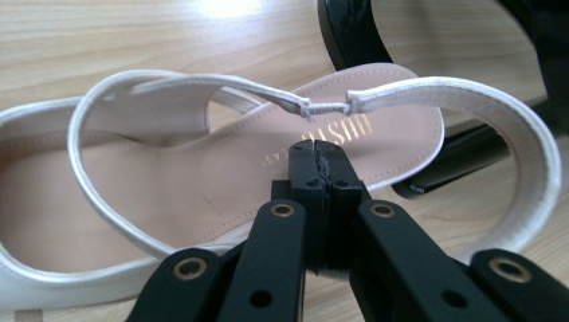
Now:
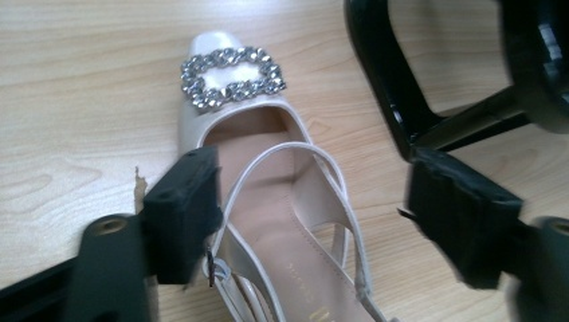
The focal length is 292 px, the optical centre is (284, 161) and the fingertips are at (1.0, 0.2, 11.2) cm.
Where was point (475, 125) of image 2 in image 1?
[479, 160]
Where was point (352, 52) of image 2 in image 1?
[329, 61]
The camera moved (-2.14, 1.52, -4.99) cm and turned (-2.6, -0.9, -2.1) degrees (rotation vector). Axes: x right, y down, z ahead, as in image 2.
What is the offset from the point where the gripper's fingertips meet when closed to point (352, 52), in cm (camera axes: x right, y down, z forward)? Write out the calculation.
Same point in image 1: (329, 61)
Lens distortion: small
Corrected for the turn = (329, 61) rotated by (2.6, 0.9, 2.1) degrees = (338, 48)
Disparity in x = 338 - 352 = -14 px
Pixels from centre = 338 - 284 = 54 px
Depth = (focal length · move right - pixels from centre · move ahead) / disparity = (292 · (-2.14) - 54 · (-4.99)) / (-14) = (-624.88 - (-269.46)) / (-14) = -355.42 / (-14) = 25.4 cm
Right of the camera = (x - centre x) · depth / focal length = (352 - 284) · 25.4 / 292 = 5.9 cm
Down from the camera = (y - centre y) · depth / focal length = (52 - 161) · 25.4 / 292 = -9.5 cm
From the fingertips = (right, down, depth) - fingertips = (5.9, -9.5, 25.4) - (1.0, 0.2, 11.2) = (4.9, -9.7, 14.2) cm
Would the fingertips close on that exact spot? no
